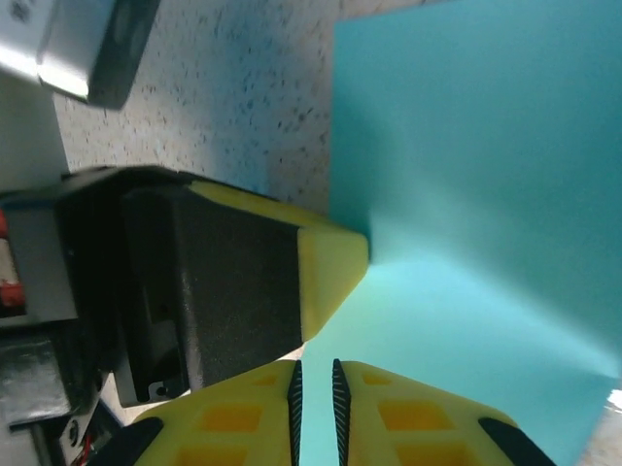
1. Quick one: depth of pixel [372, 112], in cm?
12 centimetres
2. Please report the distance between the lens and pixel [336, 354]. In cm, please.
16 centimetres
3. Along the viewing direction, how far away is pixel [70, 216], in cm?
8 centimetres
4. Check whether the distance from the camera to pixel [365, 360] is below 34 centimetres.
Yes
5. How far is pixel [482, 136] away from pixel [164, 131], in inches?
6 inches
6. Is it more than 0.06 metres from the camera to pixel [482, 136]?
Yes
